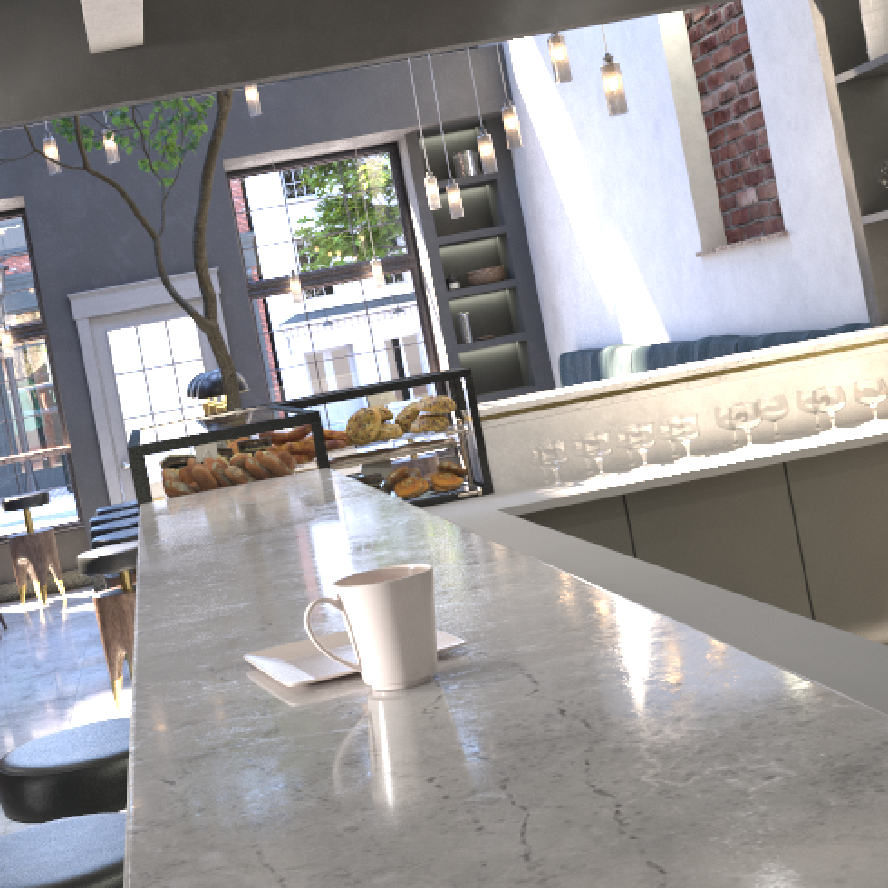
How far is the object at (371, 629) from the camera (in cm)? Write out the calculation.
Edges: (245, 658), (437, 632)
Real span ~ 18.1 cm
Apparent span = sqrt((437 - 245)**2 + (658 - 632)**2) = 194 px
Focal length ~ 1610 px
Depth = focal length * real span / apparent span = 1610 * 18.1 / 194 = 150.2 cm
